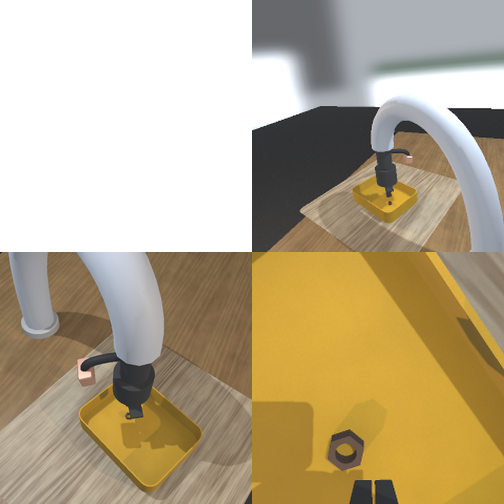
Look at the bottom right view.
The camera sees pixel (x=432, y=419) at a depth of 165 mm.
A straight line from the nut seen at (x=348, y=459) to the tray seen at (x=317, y=365) would be 39 mm long.
The real-world distance between pixel (x=329, y=423) and pixel (x=335, y=259) is approximately 63 mm.
Measured in 3D, the distance from pixel (x=369, y=443) to pixel (x=256, y=290) is 73 mm.
The nut seen at (x=348, y=459) lies at roughly 163 mm from the camera.
Pixel (x=335, y=259) appears at a camera distance of 146 mm.
The depth of pixel (x=369, y=443) is 166 mm.
Pixel (x=426, y=482) and pixel (x=432, y=419) sit about 27 mm from each other.
